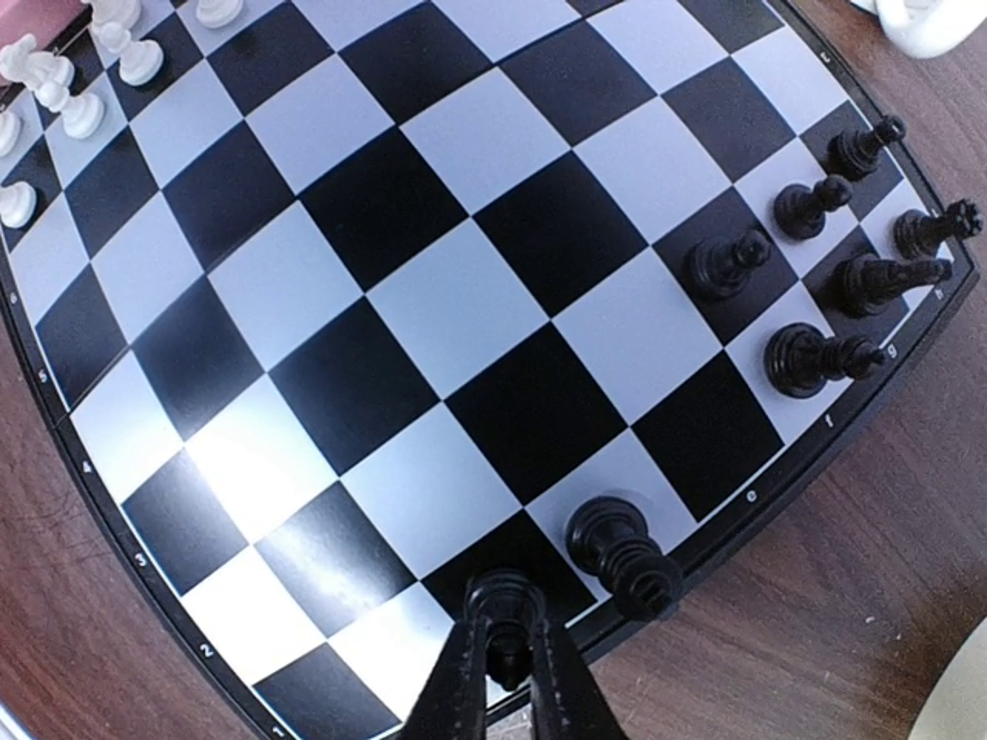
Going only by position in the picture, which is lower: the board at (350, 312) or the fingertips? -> the fingertips
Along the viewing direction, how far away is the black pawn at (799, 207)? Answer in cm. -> 11.8 centimeters
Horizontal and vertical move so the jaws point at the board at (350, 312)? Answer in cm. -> left by 3.8 centimeters, then up by 5.0 centimeters
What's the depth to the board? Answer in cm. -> 12.1 centimeters
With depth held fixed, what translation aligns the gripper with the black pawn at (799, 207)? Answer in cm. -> right by 7.6 centimeters, then up by 7.8 centimeters
